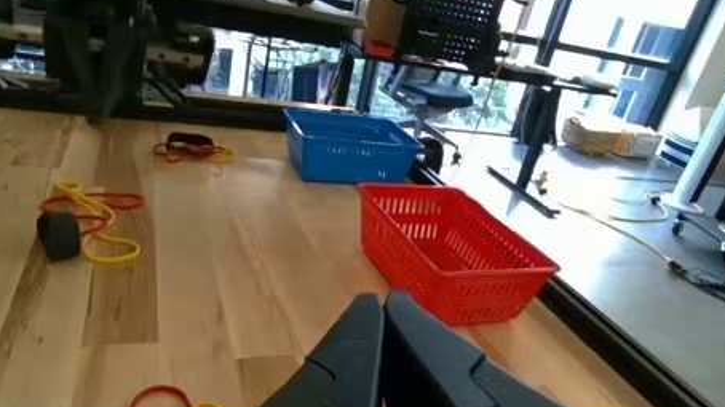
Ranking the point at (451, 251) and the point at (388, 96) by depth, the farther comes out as the point at (388, 96).
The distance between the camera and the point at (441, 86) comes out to 358.9 centimeters.
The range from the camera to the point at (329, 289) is 40.6 centimeters.
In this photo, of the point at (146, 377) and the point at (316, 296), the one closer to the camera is the point at (146, 377).
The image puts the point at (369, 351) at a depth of 7.5 centimeters.
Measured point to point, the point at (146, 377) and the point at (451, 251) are 30.6 centimeters apart.
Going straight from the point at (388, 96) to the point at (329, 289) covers 322.1 centimeters.
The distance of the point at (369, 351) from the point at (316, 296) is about 32.4 centimeters.
